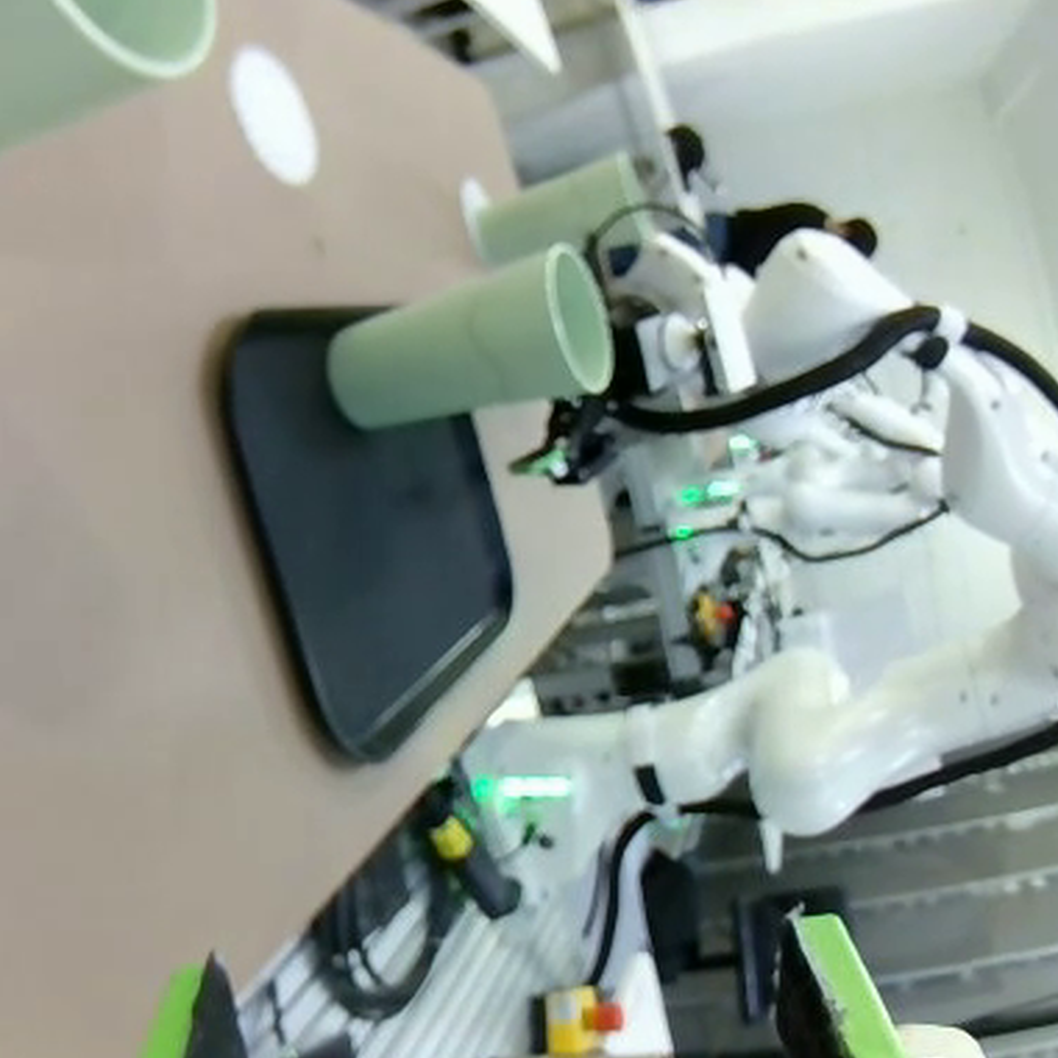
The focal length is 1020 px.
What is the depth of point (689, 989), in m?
3.416
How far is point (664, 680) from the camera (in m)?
2.481
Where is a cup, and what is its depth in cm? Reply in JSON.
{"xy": [522, 335], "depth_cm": 55.2}
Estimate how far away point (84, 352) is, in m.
0.418
